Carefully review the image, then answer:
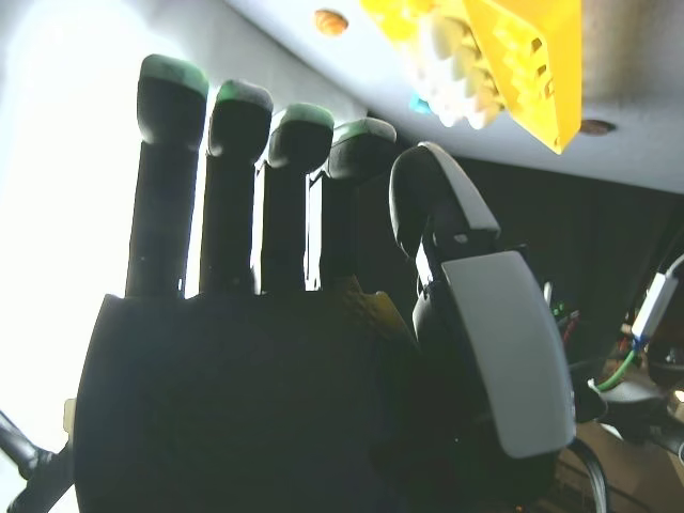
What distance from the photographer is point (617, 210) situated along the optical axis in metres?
0.709

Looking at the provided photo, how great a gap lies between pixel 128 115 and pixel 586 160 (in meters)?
0.742

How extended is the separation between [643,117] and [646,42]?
0.167m

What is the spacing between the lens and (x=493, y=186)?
84.4cm

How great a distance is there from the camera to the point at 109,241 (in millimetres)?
411

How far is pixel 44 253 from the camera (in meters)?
0.366

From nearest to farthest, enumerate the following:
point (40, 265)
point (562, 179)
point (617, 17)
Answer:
point (617, 17)
point (40, 265)
point (562, 179)

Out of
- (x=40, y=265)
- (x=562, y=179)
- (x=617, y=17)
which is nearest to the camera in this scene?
(x=617, y=17)

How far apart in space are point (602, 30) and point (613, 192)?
55.3 centimetres

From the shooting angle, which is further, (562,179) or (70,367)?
(562,179)

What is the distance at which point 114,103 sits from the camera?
386mm

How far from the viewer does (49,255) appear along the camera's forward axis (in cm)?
37.0

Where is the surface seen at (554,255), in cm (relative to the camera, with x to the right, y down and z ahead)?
(50.0, -2.5, 79.8)

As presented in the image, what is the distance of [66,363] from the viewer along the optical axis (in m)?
0.399

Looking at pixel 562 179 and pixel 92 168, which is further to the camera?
pixel 562 179

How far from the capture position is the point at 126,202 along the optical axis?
415 millimetres

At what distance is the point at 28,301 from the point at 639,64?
26.89 inches

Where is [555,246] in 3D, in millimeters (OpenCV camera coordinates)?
(500, -47, 793)

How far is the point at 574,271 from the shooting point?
2.555ft

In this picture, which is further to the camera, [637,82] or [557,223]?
[557,223]

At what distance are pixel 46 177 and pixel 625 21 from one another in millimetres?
576

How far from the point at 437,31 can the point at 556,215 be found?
64.3 centimetres

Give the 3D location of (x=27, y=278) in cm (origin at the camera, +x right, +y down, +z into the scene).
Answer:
(-35.1, 1.3, 35.8)
